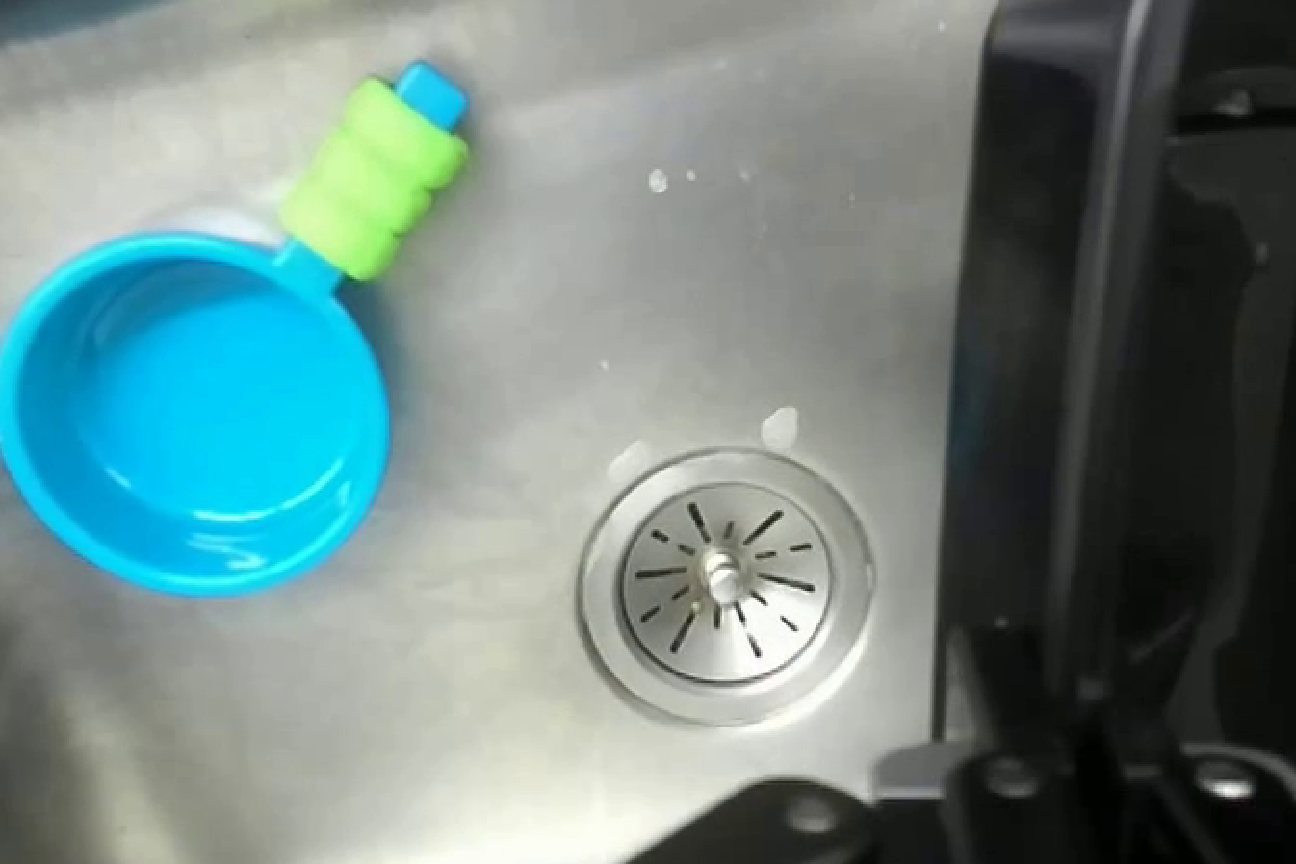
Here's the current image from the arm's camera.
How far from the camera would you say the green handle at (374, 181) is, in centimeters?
~41.9 cm
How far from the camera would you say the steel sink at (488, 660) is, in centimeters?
~54.5 cm
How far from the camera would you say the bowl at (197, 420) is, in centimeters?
~48.1 cm
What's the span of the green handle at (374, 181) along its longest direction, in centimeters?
~5.1 cm
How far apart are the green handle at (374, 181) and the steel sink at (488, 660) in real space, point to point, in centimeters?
~19.8 cm
